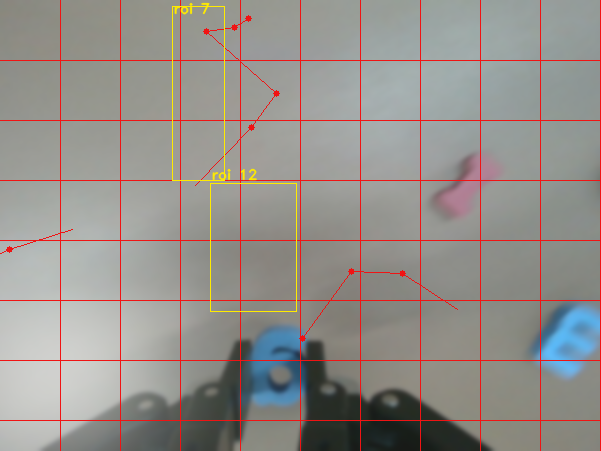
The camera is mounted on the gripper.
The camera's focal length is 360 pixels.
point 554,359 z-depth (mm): 185
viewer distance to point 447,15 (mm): 173
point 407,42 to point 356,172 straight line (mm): 67
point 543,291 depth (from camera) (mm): 189
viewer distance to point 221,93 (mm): 181
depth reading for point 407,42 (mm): 175
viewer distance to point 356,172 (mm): 184
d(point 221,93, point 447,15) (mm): 116
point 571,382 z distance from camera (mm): 194
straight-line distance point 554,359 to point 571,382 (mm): 23
